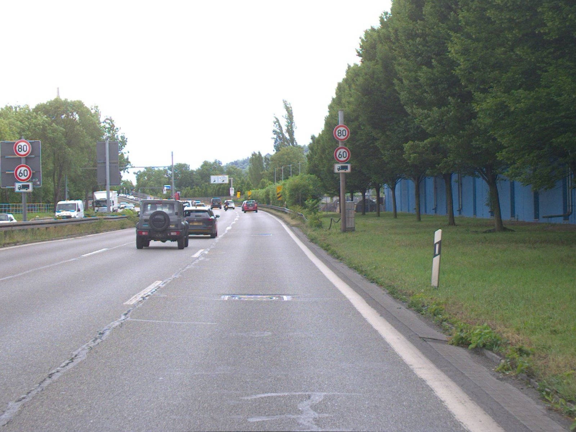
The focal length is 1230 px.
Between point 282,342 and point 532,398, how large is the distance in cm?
407

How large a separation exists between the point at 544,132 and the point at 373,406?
16.3m

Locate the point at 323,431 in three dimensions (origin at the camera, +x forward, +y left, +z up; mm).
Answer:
(8377, -237, -1449)

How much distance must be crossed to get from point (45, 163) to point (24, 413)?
150ft

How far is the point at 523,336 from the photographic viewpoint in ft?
46.0

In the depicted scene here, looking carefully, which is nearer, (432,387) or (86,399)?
(86,399)

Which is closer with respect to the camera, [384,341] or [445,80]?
[384,341]

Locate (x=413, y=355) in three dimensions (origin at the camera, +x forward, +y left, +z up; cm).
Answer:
(1276, -130, -143)

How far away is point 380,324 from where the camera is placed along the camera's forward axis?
1607 cm

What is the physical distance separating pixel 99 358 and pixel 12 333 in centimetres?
261

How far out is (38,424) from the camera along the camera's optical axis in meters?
8.45

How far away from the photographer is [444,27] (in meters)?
35.5

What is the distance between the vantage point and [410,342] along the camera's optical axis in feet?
45.5

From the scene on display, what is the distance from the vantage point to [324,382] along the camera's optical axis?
1060 cm

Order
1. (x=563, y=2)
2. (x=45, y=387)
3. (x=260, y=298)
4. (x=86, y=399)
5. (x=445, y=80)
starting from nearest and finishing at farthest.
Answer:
(x=86, y=399) → (x=45, y=387) → (x=260, y=298) → (x=563, y=2) → (x=445, y=80)

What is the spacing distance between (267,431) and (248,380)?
246cm

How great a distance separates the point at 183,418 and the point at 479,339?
18.1 ft

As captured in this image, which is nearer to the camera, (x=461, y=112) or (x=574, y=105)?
(x=574, y=105)

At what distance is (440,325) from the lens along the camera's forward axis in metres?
16.4

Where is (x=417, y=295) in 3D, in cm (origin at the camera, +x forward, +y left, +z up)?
(2031, -213, -130)

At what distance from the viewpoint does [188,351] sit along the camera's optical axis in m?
12.7

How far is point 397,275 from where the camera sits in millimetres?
25229

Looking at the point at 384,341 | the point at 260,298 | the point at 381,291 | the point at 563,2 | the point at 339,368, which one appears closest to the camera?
the point at 339,368
